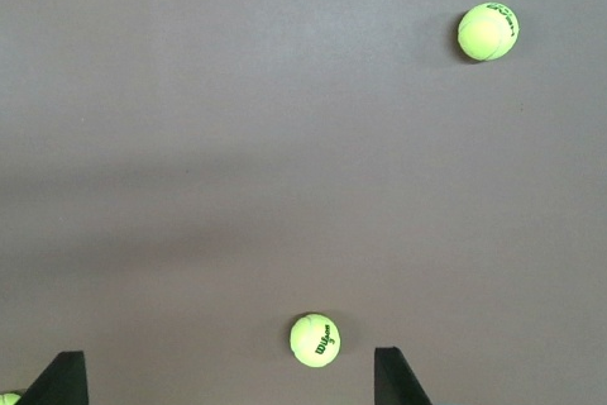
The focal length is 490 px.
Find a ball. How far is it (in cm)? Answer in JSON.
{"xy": [490, 27], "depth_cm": 55.9}
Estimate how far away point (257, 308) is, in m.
0.697
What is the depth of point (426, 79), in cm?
62.8
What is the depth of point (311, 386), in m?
0.721
